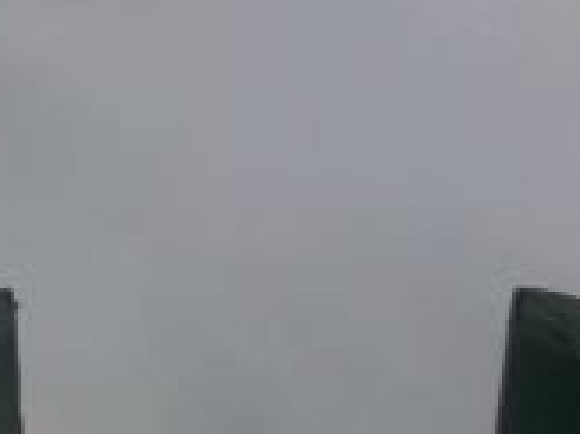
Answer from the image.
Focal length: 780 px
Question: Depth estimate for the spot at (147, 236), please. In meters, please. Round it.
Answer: 0.21m

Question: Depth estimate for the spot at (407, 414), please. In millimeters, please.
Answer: 170mm

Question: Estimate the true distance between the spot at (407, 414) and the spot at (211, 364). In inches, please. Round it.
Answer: 2in

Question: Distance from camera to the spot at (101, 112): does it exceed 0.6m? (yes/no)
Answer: no

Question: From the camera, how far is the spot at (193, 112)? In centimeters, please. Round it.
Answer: 24cm

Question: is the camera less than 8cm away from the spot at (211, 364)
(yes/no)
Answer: no

